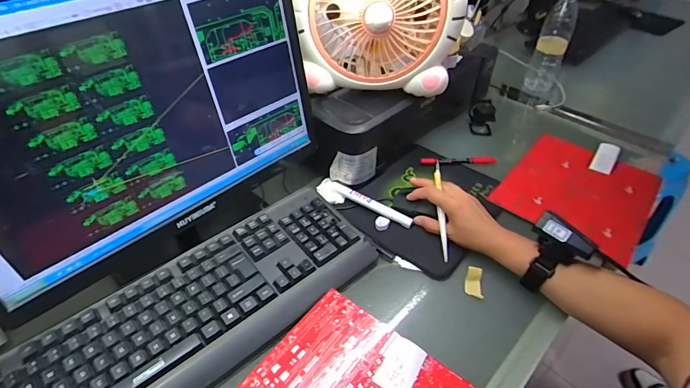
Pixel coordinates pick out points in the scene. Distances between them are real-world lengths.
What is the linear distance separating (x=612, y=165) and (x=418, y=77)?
400mm

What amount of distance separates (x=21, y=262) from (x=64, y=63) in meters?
0.63

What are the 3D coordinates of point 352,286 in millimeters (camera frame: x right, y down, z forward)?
(10, 124, 509)

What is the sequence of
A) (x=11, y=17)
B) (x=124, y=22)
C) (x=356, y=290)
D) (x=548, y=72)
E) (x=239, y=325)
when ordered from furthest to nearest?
(x=548, y=72) → (x=124, y=22) → (x=356, y=290) → (x=239, y=325) → (x=11, y=17)

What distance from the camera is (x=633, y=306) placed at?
41.5 centimetres

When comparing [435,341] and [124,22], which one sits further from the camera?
[124,22]

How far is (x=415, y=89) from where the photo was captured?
0.62m

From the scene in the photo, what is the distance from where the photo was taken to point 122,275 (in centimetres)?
50.7

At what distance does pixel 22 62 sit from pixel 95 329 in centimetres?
27.4

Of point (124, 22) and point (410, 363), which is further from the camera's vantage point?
point (124, 22)

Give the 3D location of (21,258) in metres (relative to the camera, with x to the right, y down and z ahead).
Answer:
(-0.652, 0.130, 0.770)

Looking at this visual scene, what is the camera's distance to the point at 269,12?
1.571 feet

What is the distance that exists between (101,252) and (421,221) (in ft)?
1.37

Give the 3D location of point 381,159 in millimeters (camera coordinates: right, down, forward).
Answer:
(63, -60, 659)

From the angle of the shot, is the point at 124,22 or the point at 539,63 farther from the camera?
the point at 539,63

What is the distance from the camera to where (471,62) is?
0.75m

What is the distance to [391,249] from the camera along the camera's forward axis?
1.819 ft

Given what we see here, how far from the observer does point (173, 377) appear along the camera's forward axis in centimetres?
39.1

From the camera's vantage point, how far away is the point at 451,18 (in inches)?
21.91

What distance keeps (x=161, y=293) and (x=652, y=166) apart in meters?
0.87

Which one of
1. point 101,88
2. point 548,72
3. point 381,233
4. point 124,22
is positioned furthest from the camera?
point 548,72

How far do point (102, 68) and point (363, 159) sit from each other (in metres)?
0.37

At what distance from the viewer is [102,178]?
16.13 inches
